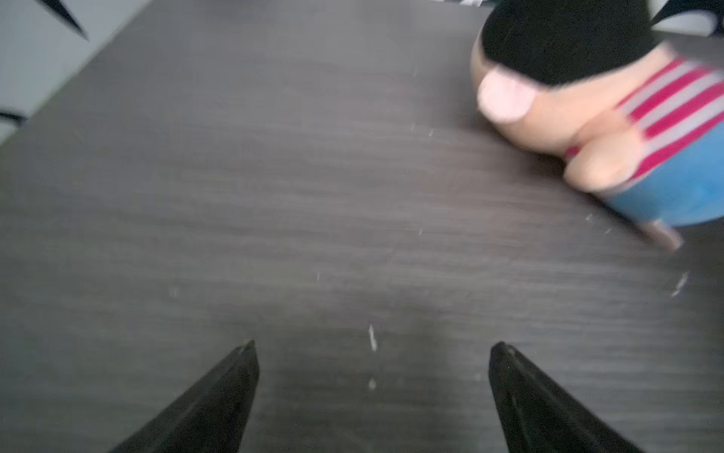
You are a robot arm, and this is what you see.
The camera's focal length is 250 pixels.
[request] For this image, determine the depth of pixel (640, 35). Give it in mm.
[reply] Approximately 122 millimeters
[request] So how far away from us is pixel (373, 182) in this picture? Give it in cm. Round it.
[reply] Approximately 17 centimeters
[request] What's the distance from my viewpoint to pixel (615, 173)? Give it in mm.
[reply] Approximately 135 millimeters
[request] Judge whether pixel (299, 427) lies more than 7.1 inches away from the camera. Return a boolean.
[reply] False
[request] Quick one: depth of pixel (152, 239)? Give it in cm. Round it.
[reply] Approximately 14 centimeters
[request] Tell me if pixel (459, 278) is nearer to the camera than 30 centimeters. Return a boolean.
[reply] True
